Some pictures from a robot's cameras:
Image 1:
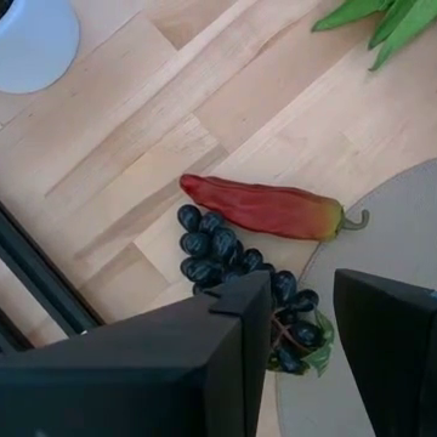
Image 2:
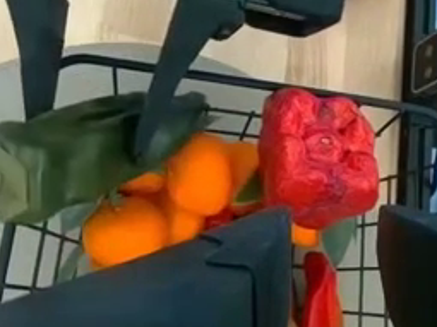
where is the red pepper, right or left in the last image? Right
